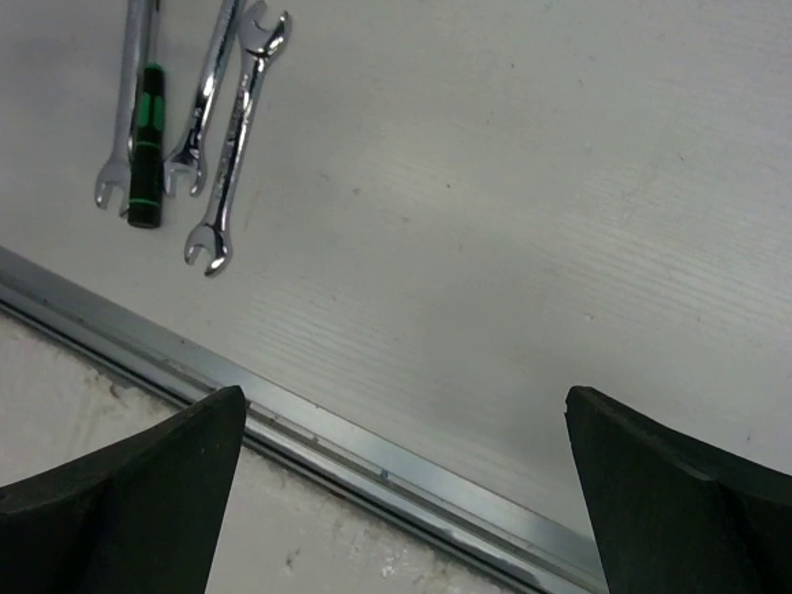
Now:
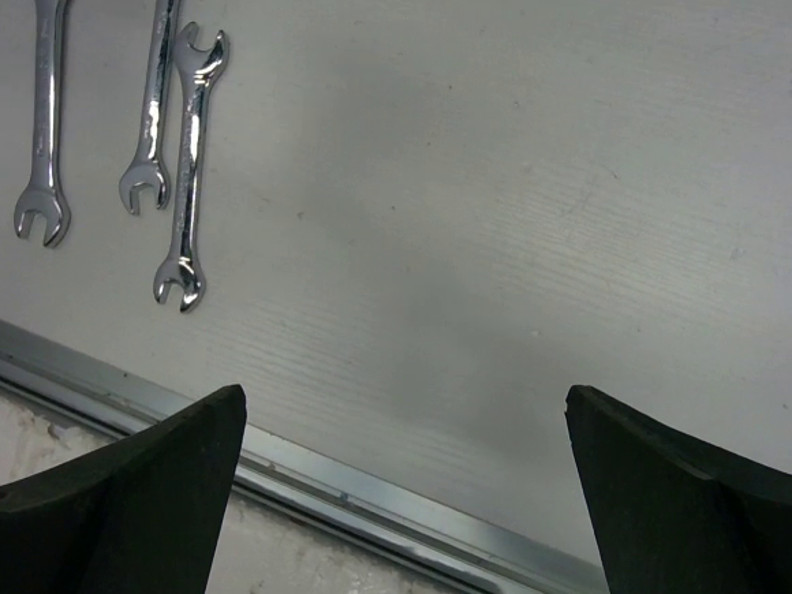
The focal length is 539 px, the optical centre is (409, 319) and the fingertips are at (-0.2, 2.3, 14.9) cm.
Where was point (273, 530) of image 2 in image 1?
[313, 500]
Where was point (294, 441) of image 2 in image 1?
[338, 415]
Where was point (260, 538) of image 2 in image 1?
[299, 507]
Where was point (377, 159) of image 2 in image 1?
[432, 137]
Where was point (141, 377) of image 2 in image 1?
[198, 344]
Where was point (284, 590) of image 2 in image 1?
[320, 559]
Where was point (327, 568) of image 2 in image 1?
[362, 542]
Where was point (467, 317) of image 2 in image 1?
[517, 298]
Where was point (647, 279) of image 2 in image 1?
[711, 266]
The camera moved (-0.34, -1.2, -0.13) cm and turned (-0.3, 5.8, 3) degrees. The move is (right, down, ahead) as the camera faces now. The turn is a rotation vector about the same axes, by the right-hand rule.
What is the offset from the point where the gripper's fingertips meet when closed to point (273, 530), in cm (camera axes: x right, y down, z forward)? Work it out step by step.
In image 1: (313, 500)
Lens distortion: small
With the camera's turn undone = (313, 500) rotated by (0.3, -5.8, -3) degrees = (266, 507)
Parallax in y = 507 - 530 = -23 px
Pixels from centre = 507 - 319 = 188 px
Depth = (focal length × move down - pixels from centre × move ahead) / parallax = (539 × (-1.2) - 188 × (-0.13)) / (-23) = (-646.8 - (-24.44)) / (-23) = -622.36 / (-23) = 27.1 cm
Right of the camera = (x - centre x) × depth / focal length = (273 - 409) × 27.1 / 539 = -6.8 cm
Down from the camera = (y - centre y) × depth / focal length = (530 - 319) × 27.1 / 539 = 10.6 cm
From the fingertips = (right, down, depth) - fingertips = (-6.8, 10.6, 27.1) - (-0.2, 2.3, 14.9) = (-6.6, 8.3, 12.2) cm
Between the fingers? no
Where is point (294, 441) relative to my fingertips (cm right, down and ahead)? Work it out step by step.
In image 1: (338, 415)
Lens distortion: small
With the camera's turn undone = (338, 415) rotated by (0.3, -5.8, -3) degrees = (287, 419)
Parallax in y = 419 - 441 = -22 px
Pixels from centre = 419 - 319 = 100 px
Depth = (focal length × move down - pixels from centre × move ahead) / parallax = (539 × (-1.2) - 100 × (-0.13)) / (-22) = (-646.8 - (-13)) / (-22) = -633.8 / (-22) = 28.8 cm
Right of the camera = (x - centre x) × depth / focal length = (294 - 409) × 28.8 / 539 = -6.1 cm
Down from the camera = (y - centre y) × depth / focal length = (441 - 319) × 28.8 / 539 = 6.5 cm
From the fingertips = (right, down, depth) - fingertips = (-6.1, 6.5, 28.8) - (-0.2, 2.3, 14.9) = (-5.9, 4.2, 13.9) cm
Between the fingers? no
